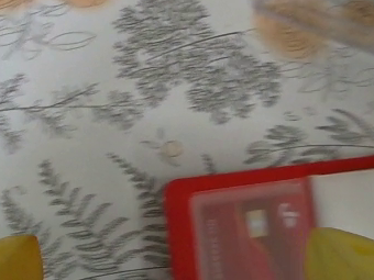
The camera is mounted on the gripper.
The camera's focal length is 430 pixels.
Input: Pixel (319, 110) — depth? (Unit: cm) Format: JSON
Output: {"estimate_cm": 21.6}
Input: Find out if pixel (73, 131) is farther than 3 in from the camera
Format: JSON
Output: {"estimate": true}
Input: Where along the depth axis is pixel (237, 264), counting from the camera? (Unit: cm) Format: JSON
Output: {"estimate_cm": 18.9}
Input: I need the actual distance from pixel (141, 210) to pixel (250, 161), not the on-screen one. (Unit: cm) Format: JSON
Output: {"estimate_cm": 5.5}
